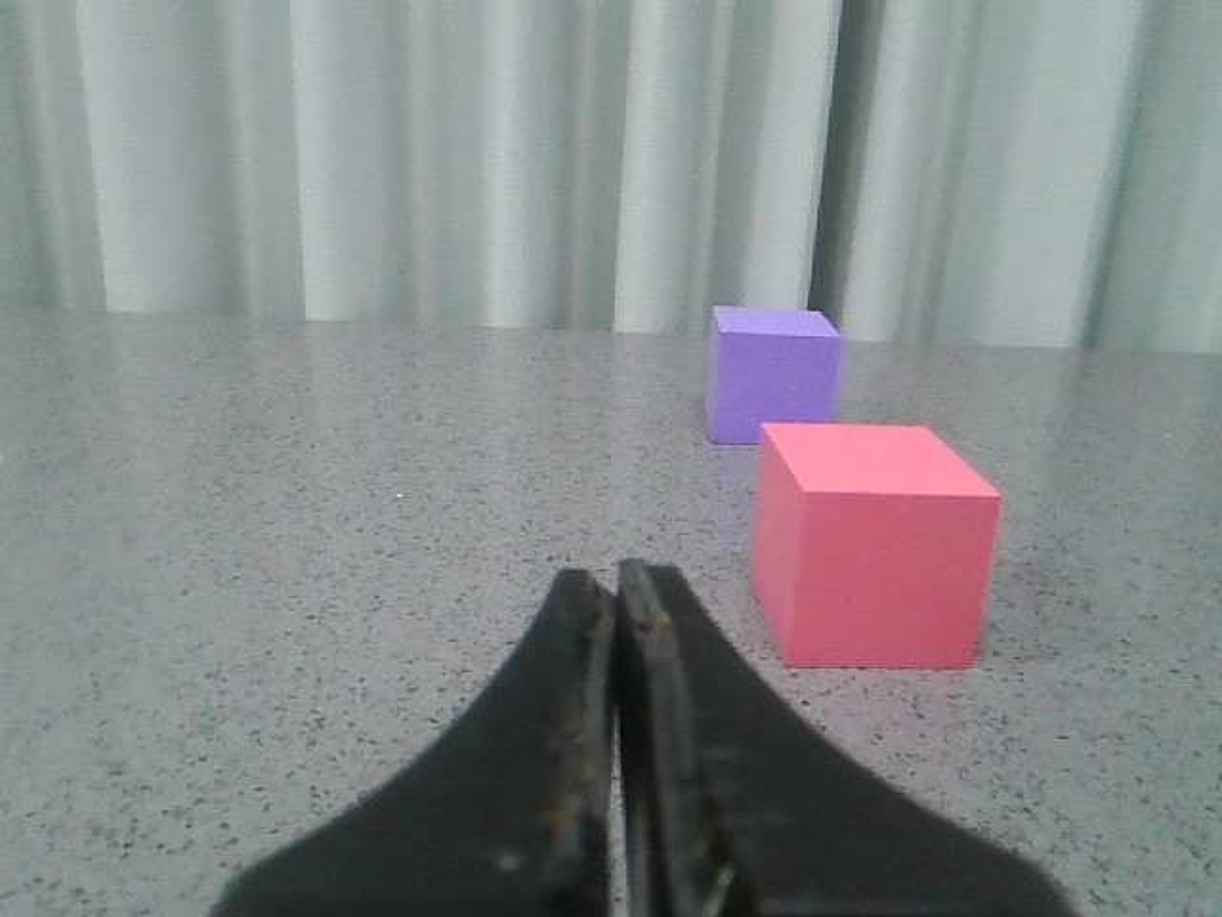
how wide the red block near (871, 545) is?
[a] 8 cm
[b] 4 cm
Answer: a
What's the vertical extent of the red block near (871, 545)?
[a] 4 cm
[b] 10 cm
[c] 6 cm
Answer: c
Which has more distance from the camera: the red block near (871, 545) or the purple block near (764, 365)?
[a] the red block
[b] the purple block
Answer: b
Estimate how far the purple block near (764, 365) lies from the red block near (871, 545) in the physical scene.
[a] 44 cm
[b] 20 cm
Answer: b
